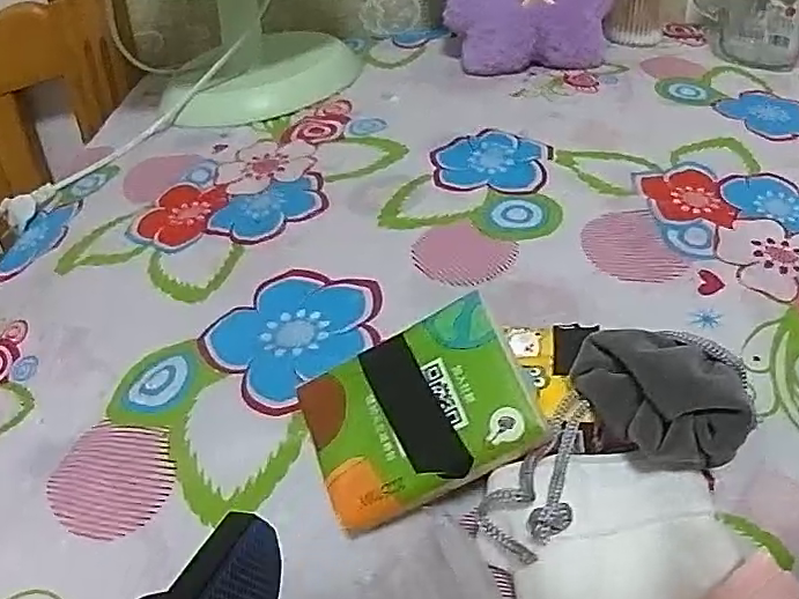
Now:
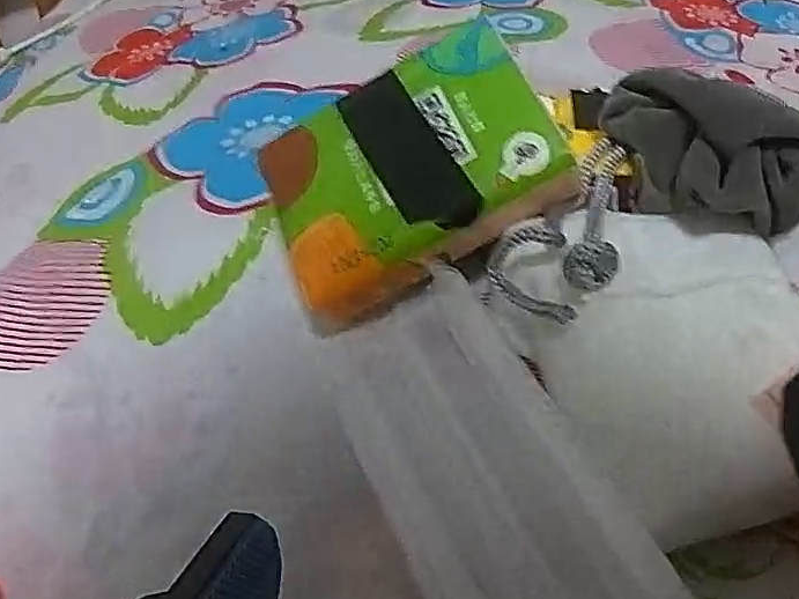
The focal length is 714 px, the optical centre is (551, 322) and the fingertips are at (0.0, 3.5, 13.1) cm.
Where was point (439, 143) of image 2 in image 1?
[440, 409]
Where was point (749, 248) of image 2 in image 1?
[686, 483]
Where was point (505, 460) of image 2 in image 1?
out of view
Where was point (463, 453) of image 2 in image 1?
out of view
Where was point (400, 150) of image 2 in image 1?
[410, 411]
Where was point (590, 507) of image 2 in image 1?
out of view
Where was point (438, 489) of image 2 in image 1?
out of view
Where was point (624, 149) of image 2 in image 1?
[588, 403]
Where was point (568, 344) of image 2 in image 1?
[532, 574]
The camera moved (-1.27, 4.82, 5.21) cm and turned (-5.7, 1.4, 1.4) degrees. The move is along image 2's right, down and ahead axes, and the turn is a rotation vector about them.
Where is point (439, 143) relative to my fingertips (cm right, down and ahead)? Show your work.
In image 1: (440, 409)
Lens distortion: small
Corrected for the turn = (440, 409) rotated by (5.7, -1.4, -1.4) degrees = (424, 341)
Disparity in y = 341 - 143 = 198 px
Pixels from centre = 341 - 322 = 19 px
Depth = (focal length · move down - pixels from centre · move ahead) / disparity = (714 · 4.82 - 19 · 5.21) / 198 = (3441.48 - 98.99) / 198 = 3342.49 / 198 = 16.9 cm
Right of the camera ≈ -2.7 cm
Down from the camera ≈ -4.4 cm
Offset = (right, down, depth) - fingertips = (-2.7, -4.4, 16.9) - (0.0, 3.5, 13.1) = (-2.7, -7.9, 3.8) cm
If I closed now, would that point be between the fingertips? no
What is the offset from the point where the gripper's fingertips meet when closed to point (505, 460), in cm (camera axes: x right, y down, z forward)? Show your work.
In image 1: out of view, so can't triangulate
Estimated depth ≈ 13.1 cm
Right of the camera = (x - centre x) · depth / focal length = (505 - 551) · 13.1 / 714 = -0.8 cm
Down from the camera = (y - centre y) · depth / focal length = (460 - 322) · 13.1 / 714 = 2.5 cm
Offset = (right, down, depth) - fingertips = (-0.8, 2.5, 13.1) - (0.0, 3.5, 13.1) = (-0.8, -1.0, 0.0) cm
If I closed now, would that point be between the fingertips? yes
